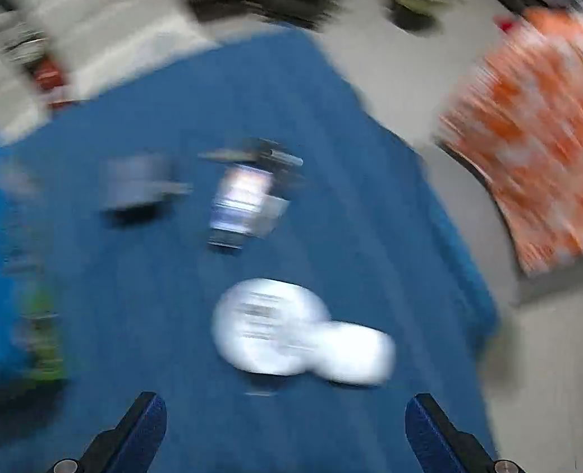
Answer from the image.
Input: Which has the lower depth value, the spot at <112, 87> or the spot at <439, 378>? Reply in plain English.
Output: It's the spot at <439, 378>.
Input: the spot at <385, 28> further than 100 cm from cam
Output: yes
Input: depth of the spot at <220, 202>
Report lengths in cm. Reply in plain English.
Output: Close to 31.3 cm.
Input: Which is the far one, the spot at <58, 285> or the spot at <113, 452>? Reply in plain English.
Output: It would be the spot at <58, 285>.
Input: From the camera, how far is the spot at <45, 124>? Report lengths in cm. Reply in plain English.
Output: Its depth is about 36.1 cm.
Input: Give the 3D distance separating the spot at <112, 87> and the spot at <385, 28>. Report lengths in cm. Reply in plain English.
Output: Around 152.0 cm.
